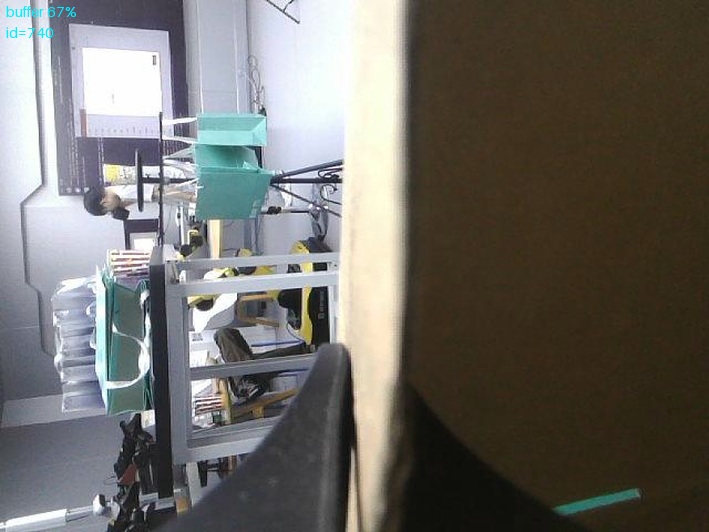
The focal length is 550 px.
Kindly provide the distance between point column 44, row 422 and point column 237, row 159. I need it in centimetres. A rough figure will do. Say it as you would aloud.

three hundred ninety-five centimetres

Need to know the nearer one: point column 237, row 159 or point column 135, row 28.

point column 237, row 159

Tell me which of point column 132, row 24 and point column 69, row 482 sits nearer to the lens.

point column 69, row 482

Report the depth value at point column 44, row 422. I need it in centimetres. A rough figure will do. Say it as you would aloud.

five hundred thirty-one centimetres

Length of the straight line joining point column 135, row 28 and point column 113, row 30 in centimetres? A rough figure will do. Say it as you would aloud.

twenty-one centimetres

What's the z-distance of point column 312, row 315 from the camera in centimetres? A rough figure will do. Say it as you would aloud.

three hundred sixty-three centimetres

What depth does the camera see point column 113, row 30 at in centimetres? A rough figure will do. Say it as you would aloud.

five hundred fifty-five centimetres

